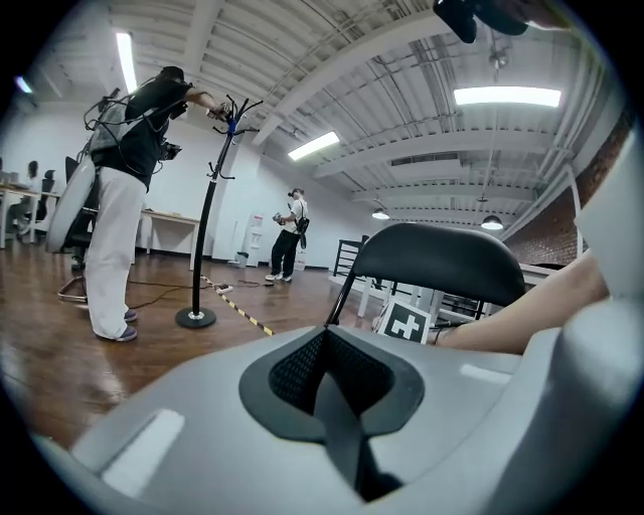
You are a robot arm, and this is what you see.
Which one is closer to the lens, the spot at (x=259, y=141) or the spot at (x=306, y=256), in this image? the spot at (x=259, y=141)
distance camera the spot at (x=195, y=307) ~0.86 meters
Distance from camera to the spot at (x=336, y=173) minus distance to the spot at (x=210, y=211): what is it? ~1.55 meters
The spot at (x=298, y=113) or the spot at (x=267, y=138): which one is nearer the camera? the spot at (x=298, y=113)
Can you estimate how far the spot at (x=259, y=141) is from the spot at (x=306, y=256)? ~3.08 meters
